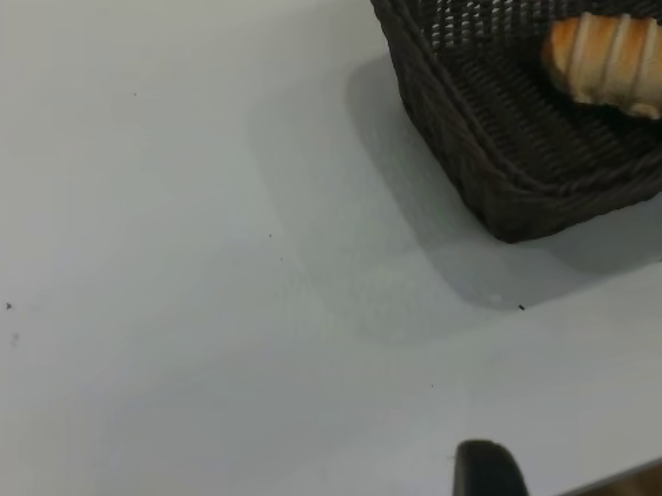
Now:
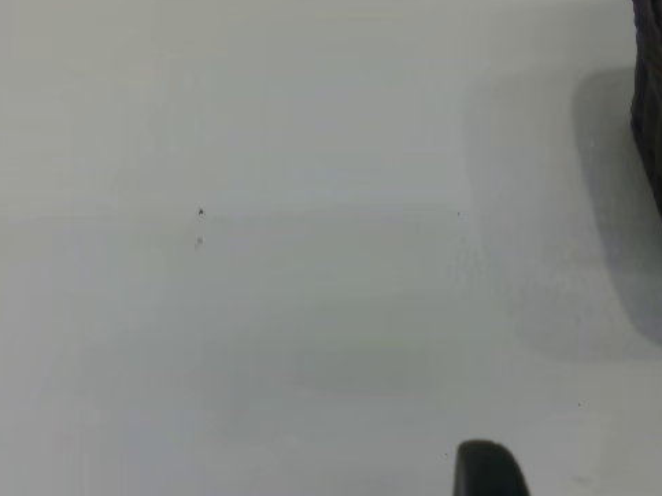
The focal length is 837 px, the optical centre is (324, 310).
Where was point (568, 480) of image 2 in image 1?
[441, 461]
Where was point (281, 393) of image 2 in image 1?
[144, 466]
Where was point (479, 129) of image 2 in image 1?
[266, 147]
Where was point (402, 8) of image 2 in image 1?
[157, 47]
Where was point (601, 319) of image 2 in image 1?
[429, 299]
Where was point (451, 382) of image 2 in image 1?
[308, 402]
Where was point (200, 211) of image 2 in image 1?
[8, 306]
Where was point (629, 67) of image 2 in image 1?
[385, 56]
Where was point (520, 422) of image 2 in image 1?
[383, 420]
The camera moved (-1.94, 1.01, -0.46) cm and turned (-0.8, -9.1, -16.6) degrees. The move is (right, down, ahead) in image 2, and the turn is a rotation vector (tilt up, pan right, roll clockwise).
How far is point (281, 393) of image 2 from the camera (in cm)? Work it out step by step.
In image 1: (144, 466)
Lens distortion: small
Corrected for the turn = (144, 466) rotated by (0.8, 9.1, 16.6) degrees = (244, 413)
Shift in x = 244 - 281 = -37 px
Pixels from centre = 244 - 324 = -80 px
Depth = (focal length * move right - pixels from centre * move ahead) / shift = (837 * (-1.94) - (-80) * (-0.46)) / (-37) = (-1623.78 - 36.8) / (-37) = -1660.58 / (-37) = 44.9 cm
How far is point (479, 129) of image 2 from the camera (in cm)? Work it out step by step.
In image 1: (266, 147)
Lens distortion: small
Corrected for the turn = (266, 147) rotated by (0.8, 9.1, 16.6) degrees = (449, 143)
Shift in x = 449 - 479 = -30 px
Pixels from centre = 449 - 324 = 125 px
Depth = (focal length * move right - pixels from centre * move ahead) / shift = (837 * (-1.94) - 125 * (-0.46)) / (-30) = (-1623.78 - (-57.5)) / (-30) = -1566.28 / (-30) = 52.2 cm
